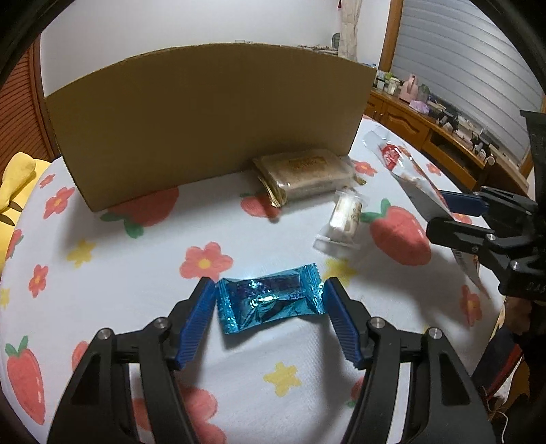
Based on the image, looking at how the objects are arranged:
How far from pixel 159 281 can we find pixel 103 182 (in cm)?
10.2

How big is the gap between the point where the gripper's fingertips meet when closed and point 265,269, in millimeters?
10

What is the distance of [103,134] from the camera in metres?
0.105

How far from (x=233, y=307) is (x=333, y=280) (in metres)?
0.057

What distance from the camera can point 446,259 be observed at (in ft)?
0.516

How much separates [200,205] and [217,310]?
91mm

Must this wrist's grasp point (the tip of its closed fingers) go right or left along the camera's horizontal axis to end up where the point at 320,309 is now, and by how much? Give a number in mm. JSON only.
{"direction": "right", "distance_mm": 29}

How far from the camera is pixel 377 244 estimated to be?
16.1 centimetres

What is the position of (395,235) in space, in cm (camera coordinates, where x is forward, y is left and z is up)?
(16.9, -11.5, -0.8)

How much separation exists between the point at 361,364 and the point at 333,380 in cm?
4.9

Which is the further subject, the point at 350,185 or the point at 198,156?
the point at 350,185

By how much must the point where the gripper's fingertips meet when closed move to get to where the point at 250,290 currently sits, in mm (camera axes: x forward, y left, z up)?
(-18, 11, -1)

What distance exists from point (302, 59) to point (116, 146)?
160 millimetres

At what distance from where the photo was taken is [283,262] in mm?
141

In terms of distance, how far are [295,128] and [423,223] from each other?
17.0cm

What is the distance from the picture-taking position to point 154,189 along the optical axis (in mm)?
167

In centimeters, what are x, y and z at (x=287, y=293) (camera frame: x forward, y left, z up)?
(11.6, -0.9, -3.8)

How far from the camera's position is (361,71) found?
0.152 m

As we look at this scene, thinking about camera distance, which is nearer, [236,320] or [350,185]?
[236,320]

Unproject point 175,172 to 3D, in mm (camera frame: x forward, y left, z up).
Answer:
(166, 84, 48)

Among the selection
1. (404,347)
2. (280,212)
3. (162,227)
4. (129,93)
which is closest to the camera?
(404,347)

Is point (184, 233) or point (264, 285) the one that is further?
point (184, 233)

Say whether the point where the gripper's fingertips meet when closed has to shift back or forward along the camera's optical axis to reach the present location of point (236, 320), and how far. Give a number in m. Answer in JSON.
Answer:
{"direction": "back", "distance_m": 0.028}

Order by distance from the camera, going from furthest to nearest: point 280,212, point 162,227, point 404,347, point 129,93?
point 280,212 → point 162,227 → point 129,93 → point 404,347

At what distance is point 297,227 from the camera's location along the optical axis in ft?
0.533

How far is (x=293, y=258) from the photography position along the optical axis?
144 mm

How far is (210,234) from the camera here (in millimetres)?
150
